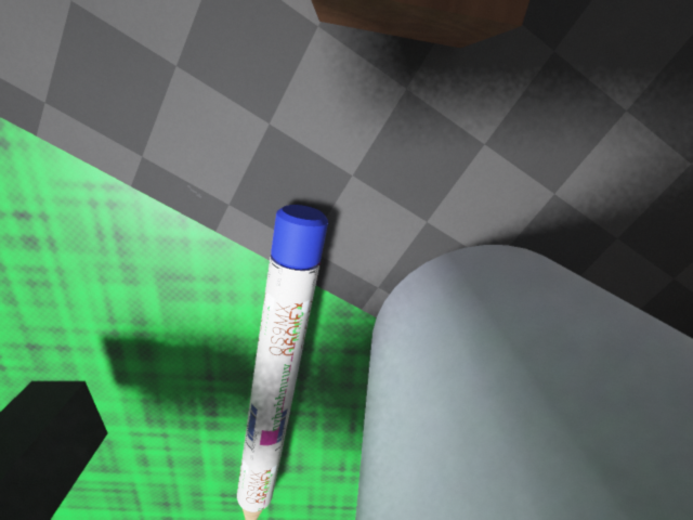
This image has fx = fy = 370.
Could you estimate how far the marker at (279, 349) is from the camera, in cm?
Close to 8.8 cm.
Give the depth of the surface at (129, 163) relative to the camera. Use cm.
The surface at (129, 163) sits about 8.1 cm away.
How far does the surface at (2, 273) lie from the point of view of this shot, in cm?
Around 9.3 cm.
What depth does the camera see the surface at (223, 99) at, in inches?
Approximately 3.0 in.
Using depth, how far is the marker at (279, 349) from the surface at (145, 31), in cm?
~7.0 cm
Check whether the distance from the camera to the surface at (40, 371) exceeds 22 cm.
Nope
